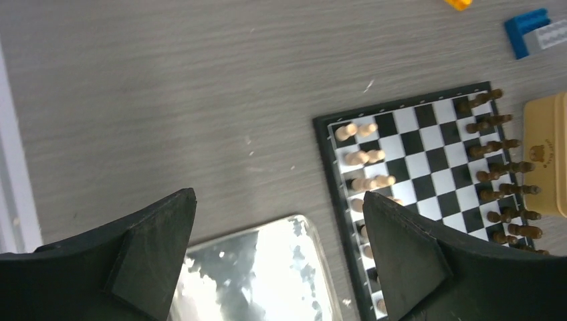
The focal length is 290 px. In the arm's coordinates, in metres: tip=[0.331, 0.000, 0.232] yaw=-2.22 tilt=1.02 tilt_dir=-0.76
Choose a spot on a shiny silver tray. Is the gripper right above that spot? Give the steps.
Shiny silver tray: pixel (255, 277)
Spot straight below the gripper: (248, 199)
Offset right in the picture ~ 0.010 m
Offset up in the picture ~ -0.094 m
Picture right, in the arm's axes = (cos(yaw), sin(yaw)) = (cos(-2.22), sin(-2.22)) = (-0.605, -0.797)
Picture up, in the arm's axes = (-sin(yaw), cos(yaw)) = (0.797, -0.605)
Move = offset right * picture right + offset up * picture up = 0.010 * (-0.605, -0.797) + (-0.094) * (0.797, -0.605) = (-0.081, 0.049) m
New position = tip + move = (0.331, 0.000) + (-0.081, 0.049) = (0.250, 0.049) m
Distance to move = sqrt((-0.081)**2 + 0.049**2) = 0.095 m
Lined up (within 0.02 m)? 0.095 >= 0.02, so no
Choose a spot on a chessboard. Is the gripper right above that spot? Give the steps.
Chessboard: pixel (412, 135)
Spot straight below the gripper: (248, 199)
Offset right in the picture ~ 0.221 m
Offset up in the picture ~ 0.088 m
Picture right, in the arm's axes = (cos(yaw), sin(yaw)) = (cos(-2.22), sin(-2.22)) = (-0.605, -0.797)
Picture up, in the arm's axes = (-sin(yaw), cos(yaw)) = (0.797, -0.605)
Move = offset right * picture right + offset up * picture up = 0.221 * (-0.605, -0.797) + 0.088 * (0.797, -0.605) = (-0.064, -0.229) m
New position = tip + move = (0.331, 0.000) + (-0.064, -0.229) = (0.267, -0.229) m
Distance to move = sqrt((-0.064)**2 + (-0.229)**2) = 0.238 m
Lined up (within 0.02 m)? 0.238 >= 0.02, so no
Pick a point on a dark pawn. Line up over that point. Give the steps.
Dark pawn: pixel (503, 237)
Spot straight below the gripper: (248, 199)
Offset right in the picture ~ 0.356 m
Offset up in the picture ~ -0.051 m
Picture right, in the arm's axes = (cos(yaw), sin(yaw)) = (cos(-2.22), sin(-2.22)) = (-0.605, -0.797)
Picture up, in the arm's axes = (-sin(yaw), cos(yaw)) = (0.797, -0.605)
Move = offset right * picture right + offset up * picture up = 0.356 * (-0.605, -0.797) + (-0.051) * (0.797, -0.605) = (-0.256, -0.253) m
New position = tip + move = (0.331, 0.000) + (-0.256, -0.253) = (0.075, -0.253) m
Distance to move = sqrt((-0.256)**2 + (-0.253)**2) = 0.360 m
Lined up to begin with (within 0.02 m)? 0.360 >= 0.02, so no
